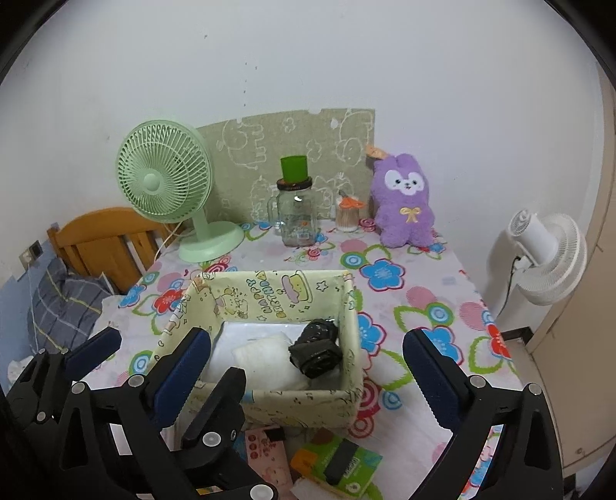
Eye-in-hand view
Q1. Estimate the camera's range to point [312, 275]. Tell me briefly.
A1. Maybe 28 cm.

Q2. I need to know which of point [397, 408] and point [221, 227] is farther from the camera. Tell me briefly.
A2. Point [221, 227] lies farther out.

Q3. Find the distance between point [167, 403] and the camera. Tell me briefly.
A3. Maybe 6 cm.

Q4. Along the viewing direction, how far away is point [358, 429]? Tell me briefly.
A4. About 20 cm from the camera.

